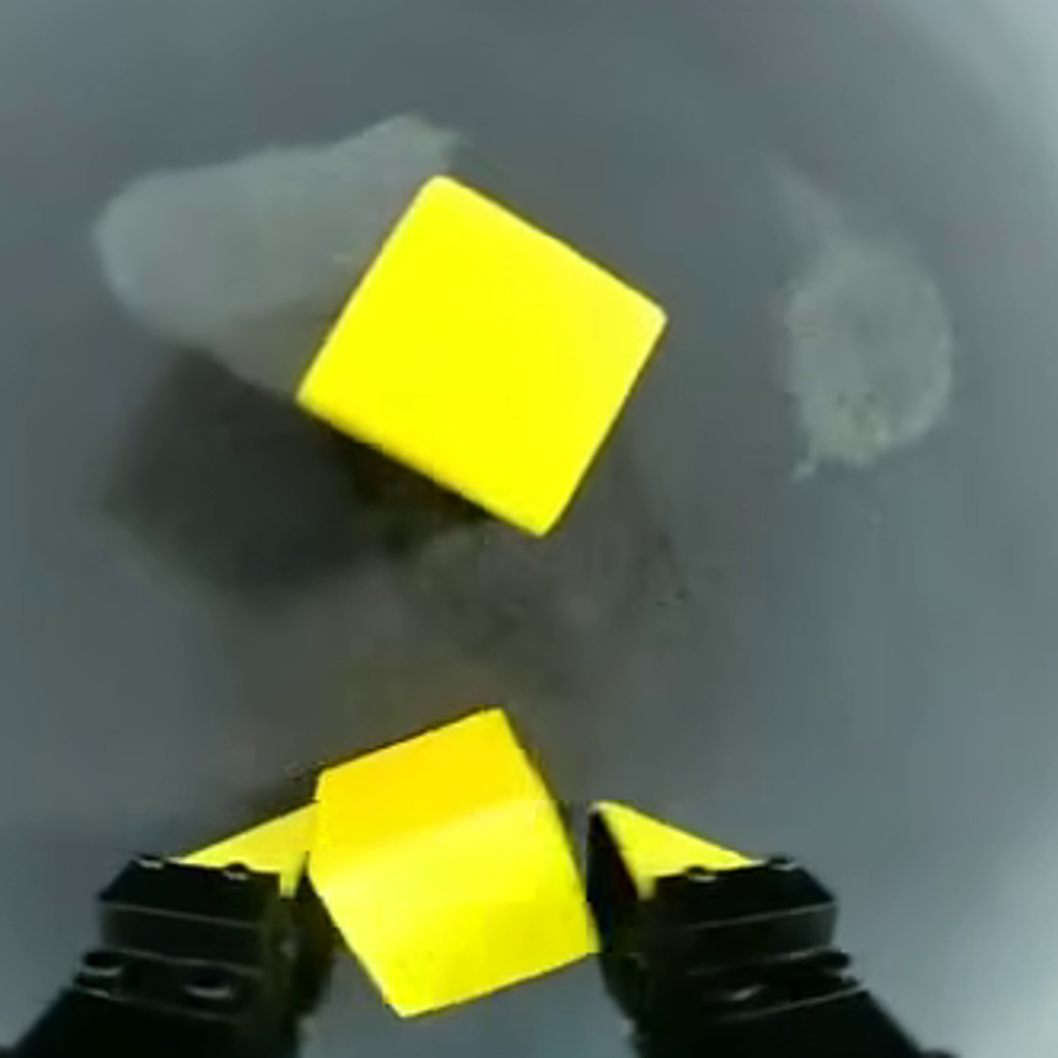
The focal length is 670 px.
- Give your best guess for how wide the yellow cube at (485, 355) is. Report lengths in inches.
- 1.1 inches
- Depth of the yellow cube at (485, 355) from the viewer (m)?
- 0.064 metres
